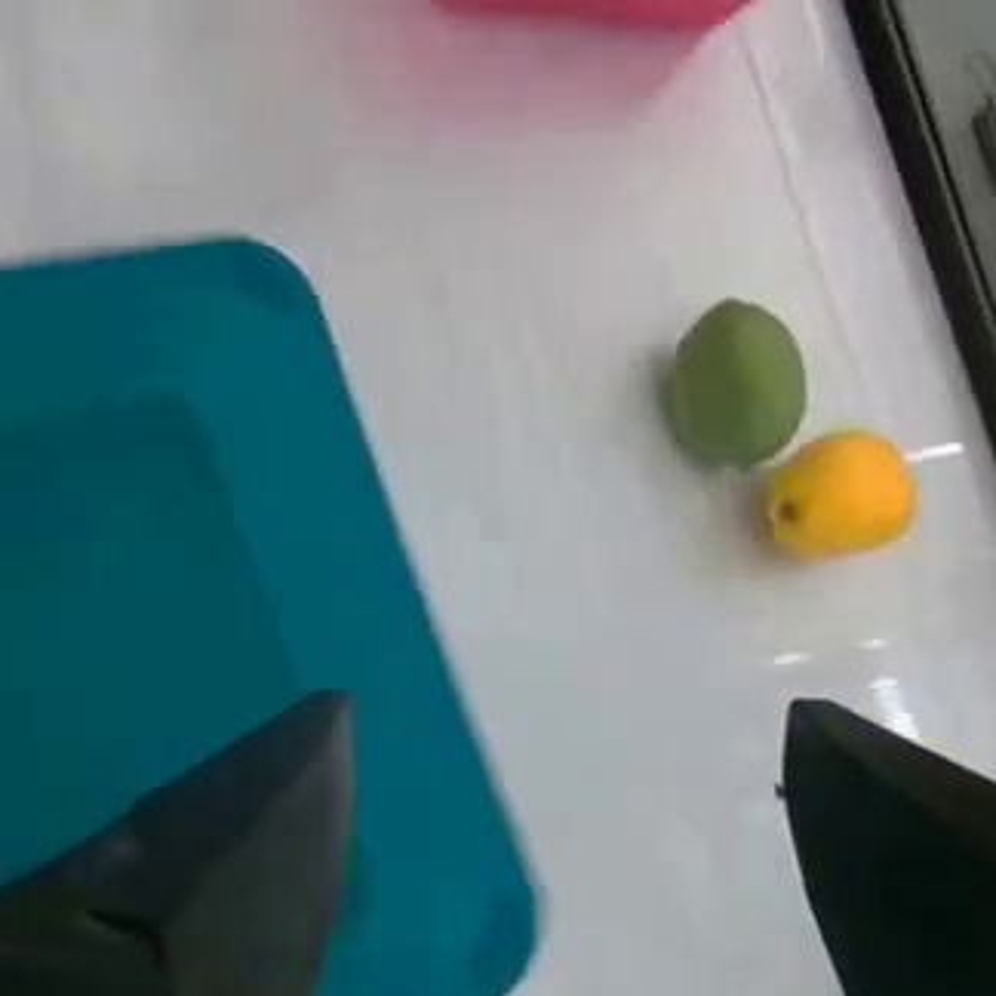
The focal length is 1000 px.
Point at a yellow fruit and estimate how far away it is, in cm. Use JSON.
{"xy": [843, 490], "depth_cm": 36.6}
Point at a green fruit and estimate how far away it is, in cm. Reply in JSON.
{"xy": [736, 385], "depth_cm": 36.0}
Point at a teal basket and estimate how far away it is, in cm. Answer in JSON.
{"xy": [38, 456], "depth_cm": 26.0}
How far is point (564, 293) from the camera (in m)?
0.373
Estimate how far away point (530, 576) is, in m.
0.338
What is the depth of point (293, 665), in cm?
28.3
